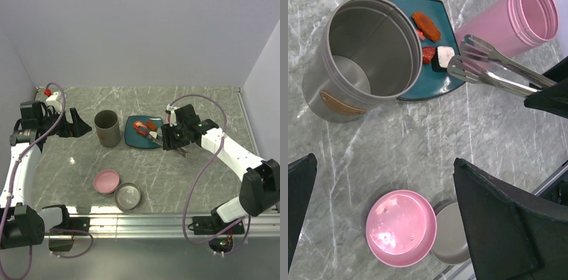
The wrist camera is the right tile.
Counting only the direction the gripper points, the open pink container at pixel (511, 21) is ahead of the jaw tips by 31.6 cm.
The approach-axis offset between the TCP and the open steel lunch box at pixel (360, 54) is 23.3 cm.
The off-center distance of the pink lid at pixel (400, 228) from the gripper centerline is 1.7 cm to the right.
